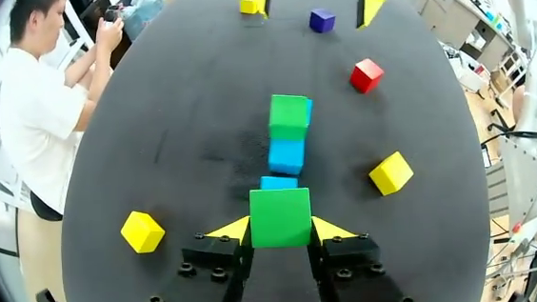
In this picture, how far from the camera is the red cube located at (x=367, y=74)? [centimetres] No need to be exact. I'd estimate 22 centimetres.
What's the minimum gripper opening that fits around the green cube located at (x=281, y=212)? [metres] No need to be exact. I'd put it at 0.03 metres.
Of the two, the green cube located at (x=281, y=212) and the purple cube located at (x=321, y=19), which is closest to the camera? Should be the green cube.
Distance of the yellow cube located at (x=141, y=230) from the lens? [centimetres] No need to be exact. Approximately 14 centimetres.
